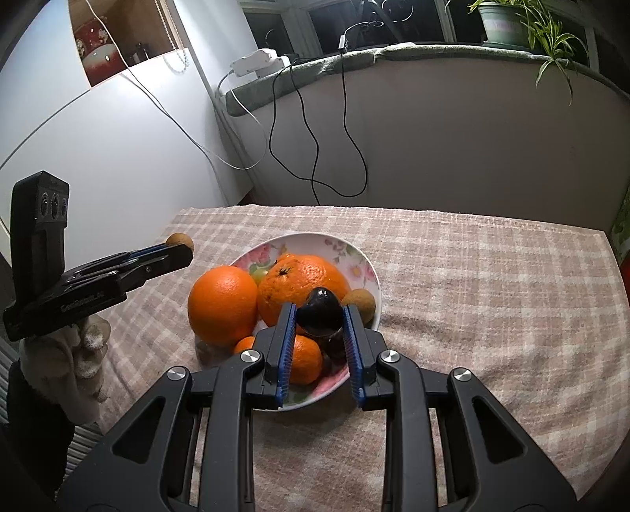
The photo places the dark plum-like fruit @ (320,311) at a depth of 11.3 cm.
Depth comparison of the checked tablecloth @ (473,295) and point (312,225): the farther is point (312,225).
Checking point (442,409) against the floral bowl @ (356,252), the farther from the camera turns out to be the floral bowl @ (356,252).
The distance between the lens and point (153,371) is 21.7 cm.
